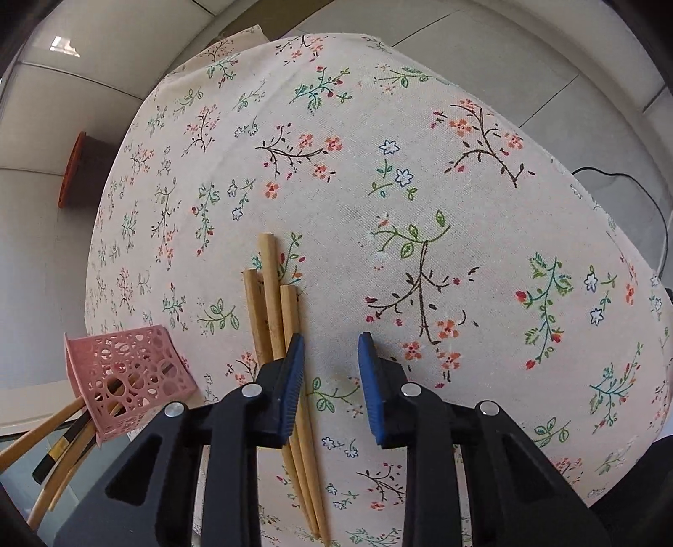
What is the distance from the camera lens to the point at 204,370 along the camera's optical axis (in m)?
0.17

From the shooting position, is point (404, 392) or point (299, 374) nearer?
point (404, 392)

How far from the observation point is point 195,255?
17.3cm

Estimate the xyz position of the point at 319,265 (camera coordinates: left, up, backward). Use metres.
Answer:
(0.007, 0.006, -0.134)

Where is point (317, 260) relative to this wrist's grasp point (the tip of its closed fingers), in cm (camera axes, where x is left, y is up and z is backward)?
(0.9, 4.6, -0.5)

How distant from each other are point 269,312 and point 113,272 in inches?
10.50

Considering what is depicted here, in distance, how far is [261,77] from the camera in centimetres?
15.2

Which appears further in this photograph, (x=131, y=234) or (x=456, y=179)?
(x=131, y=234)

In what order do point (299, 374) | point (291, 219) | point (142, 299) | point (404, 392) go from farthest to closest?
point (142, 299), point (291, 219), point (299, 374), point (404, 392)

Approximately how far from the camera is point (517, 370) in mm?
95

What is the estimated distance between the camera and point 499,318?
9.9cm

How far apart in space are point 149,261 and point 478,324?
0.26 m

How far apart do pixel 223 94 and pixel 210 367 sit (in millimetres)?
227

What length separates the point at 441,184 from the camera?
0.11 meters

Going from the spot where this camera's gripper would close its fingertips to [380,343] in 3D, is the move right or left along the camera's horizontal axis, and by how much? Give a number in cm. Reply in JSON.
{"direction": "right", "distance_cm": 2.2}

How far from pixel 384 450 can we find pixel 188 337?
163mm

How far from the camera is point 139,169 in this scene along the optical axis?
21.0 cm

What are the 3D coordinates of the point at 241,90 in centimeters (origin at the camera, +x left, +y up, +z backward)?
(7.3, 15.2, -16.0)

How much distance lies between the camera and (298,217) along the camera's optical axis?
138mm

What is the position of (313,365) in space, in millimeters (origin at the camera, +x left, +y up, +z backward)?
(11, -48, -136)

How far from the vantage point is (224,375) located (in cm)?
16.6

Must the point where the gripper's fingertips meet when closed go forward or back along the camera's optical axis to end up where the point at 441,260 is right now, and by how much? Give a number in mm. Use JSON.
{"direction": "back", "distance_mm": 19}

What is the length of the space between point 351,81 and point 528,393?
0.20 m

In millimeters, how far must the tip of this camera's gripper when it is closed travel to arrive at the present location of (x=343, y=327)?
12

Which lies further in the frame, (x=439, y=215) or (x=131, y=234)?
(x=131, y=234)

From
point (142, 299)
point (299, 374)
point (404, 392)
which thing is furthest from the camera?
point (142, 299)

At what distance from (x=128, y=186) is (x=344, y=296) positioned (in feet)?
0.93
